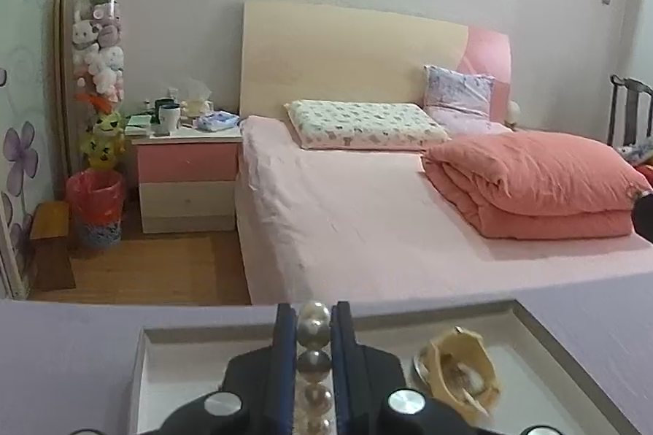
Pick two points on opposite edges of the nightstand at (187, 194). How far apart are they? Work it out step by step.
Physical size ~ 46.3 cm
Opposite edges: (184, 127), (189, 231)
Apparent size = sqrt((189 - 184)**2 + (231 - 127)**2) = 104 px
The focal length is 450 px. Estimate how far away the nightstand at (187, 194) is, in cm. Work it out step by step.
Depth = focal length * physical size / apparent size = 450 * 46.3 / 104 = 200.3 cm
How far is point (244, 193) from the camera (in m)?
1.703
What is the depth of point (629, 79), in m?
2.117
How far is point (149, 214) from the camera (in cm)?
190.0
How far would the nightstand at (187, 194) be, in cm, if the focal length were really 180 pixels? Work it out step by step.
Depth = focal length * physical size / apparent size = 180 * 46.3 / 104 = 80.1 cm
